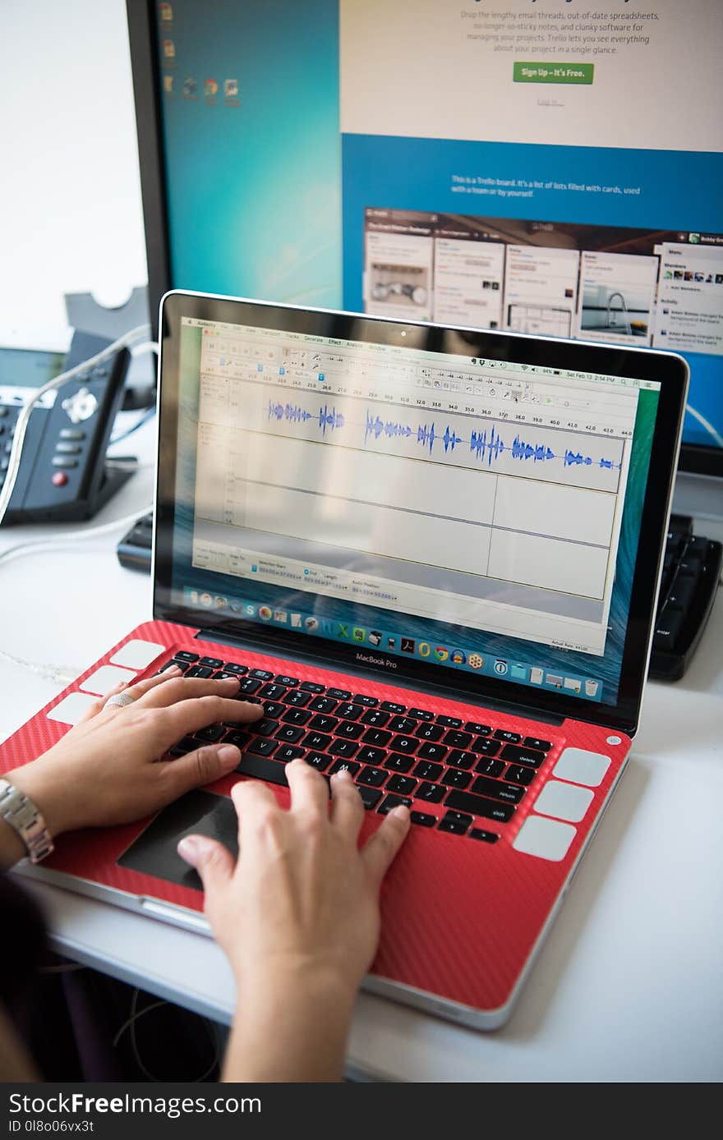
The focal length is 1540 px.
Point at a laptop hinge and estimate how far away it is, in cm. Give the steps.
Pixel: (391, 681)
Endpoints: (200, 633), (562, 722)
Size in pixels = √((562 − 200)² + (722 − 633)²) = 373 px
Actual size ≈ 24.8 cm
Distance = focal length × actual size ÷ size in pixels = 1540 × 24.8 ÷ 373 = 102.4 cm
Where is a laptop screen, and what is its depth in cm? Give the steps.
Pixel: (411, 501)
Endpoints: (178, 443), (633, 558)
Size in pixels = √((633 − 178)² + (558 − 443)²) = 469 px
Actual size ≈ 30.8 cm
Distance = focal length × actual size ÷ size in pixels = 1540 × 30.8 ÷ 469 = 101.1 cm
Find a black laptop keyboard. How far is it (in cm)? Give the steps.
Pixel: (376, 749)
Endpoints: (161, 670), (527, 790)
Size in pixels = √((527 − 161)² + (790 − 670)²) = 385 px
Actual size ≈ 24.2 cm
Distance = focal length × actual size ÷ size in pixels = 1540 × 24.2 ÷ 385 = 96.8 cm
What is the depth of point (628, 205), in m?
1.088
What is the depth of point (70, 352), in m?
1.342
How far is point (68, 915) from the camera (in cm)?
87.6
